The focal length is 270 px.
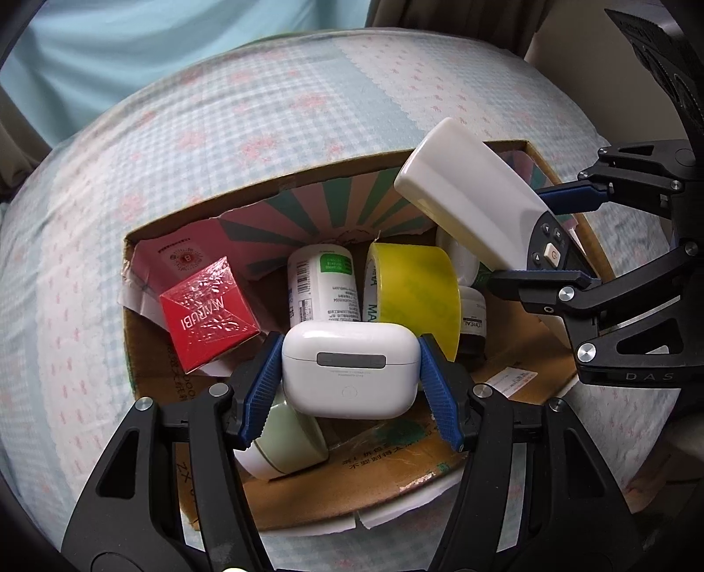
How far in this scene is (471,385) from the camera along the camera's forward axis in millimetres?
80

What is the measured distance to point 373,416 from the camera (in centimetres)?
10.3

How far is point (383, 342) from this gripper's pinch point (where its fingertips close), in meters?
0.031

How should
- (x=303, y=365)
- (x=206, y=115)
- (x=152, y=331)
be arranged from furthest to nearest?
(x=206, y=115)
(x=152, y=331)
(x=303, y=365)

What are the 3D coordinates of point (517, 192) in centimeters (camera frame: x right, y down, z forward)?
(8.8, -4.1, 12.2)

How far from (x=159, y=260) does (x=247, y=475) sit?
6.18 inches

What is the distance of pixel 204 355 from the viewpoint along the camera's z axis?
0.321ft

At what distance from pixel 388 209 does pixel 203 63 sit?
19.33 inches

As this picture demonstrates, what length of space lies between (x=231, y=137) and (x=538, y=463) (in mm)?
382

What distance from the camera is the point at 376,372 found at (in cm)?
10.1

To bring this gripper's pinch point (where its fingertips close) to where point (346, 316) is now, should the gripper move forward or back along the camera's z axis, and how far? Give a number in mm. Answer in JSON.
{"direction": "forward", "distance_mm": 40}

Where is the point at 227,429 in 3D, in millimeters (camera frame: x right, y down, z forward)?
(-36, 46, 62)

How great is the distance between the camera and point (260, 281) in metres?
0.214

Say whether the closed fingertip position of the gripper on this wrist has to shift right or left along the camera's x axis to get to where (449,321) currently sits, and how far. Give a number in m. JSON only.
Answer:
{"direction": "right", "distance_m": 0.049}

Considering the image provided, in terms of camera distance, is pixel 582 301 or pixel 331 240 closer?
pixel 582 301

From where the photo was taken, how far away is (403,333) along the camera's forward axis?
10.6 centimetres

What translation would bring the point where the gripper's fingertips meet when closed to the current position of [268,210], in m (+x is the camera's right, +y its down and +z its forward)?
(-0.051, -0.070, 0.026)

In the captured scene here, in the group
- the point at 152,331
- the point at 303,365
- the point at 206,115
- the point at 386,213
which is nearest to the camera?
the point at 303,365

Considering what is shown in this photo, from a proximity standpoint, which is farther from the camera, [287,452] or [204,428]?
[287,452]

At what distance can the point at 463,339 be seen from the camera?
6.38 inches

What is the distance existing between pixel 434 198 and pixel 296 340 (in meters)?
0.084

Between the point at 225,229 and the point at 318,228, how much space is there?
0.068 metres

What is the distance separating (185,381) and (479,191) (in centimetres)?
19.9

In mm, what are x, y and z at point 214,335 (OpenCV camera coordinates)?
(-58, 28, 101)

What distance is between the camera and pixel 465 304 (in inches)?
6.63

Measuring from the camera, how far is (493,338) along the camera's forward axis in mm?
210
